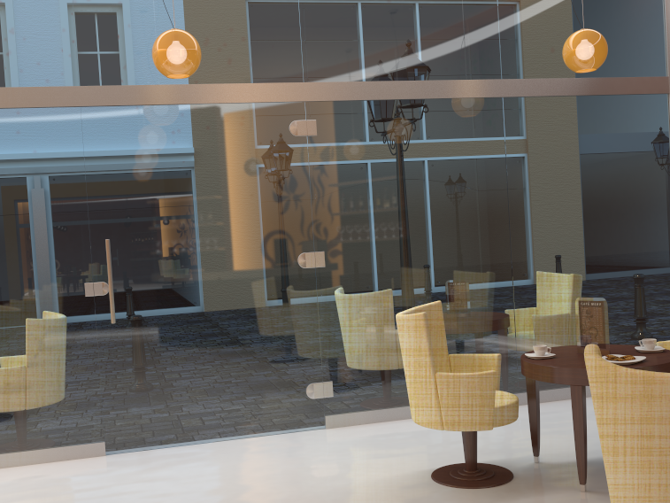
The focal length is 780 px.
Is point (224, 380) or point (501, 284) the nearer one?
point (224, 380)

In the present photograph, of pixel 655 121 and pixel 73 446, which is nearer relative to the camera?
pixel 73 446

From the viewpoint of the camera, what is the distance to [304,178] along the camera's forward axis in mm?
5954

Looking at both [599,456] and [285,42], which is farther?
[285,42]

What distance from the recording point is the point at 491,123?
6367 millimetres

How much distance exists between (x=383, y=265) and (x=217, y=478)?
2.13 m

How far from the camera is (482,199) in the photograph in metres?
6.35

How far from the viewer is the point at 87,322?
553 centimetres

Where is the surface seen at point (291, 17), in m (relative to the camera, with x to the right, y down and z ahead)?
(-0.33, -1.76, 5.93)

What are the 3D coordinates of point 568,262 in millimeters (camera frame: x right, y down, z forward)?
(1926, 93, 6554)

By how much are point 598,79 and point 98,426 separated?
4830mm

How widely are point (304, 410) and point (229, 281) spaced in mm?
1142

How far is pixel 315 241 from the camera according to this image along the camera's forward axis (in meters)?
5.98

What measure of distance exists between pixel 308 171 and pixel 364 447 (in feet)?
6.82

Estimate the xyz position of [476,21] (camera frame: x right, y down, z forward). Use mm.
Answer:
(1125, -1828, 6334)

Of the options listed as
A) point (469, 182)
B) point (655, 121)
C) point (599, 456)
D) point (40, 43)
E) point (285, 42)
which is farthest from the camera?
point (655, 121)

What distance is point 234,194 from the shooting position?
229 inches

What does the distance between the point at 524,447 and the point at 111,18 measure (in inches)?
162

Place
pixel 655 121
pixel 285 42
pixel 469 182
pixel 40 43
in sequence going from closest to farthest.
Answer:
pixel 40 43 < pixel 285 42 < pixel 469 182 < pixel 655 121

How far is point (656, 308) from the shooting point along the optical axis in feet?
22.2

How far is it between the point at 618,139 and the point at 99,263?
4.32 metres

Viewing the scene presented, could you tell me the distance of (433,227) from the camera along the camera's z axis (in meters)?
6.23

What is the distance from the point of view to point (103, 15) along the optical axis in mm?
5561
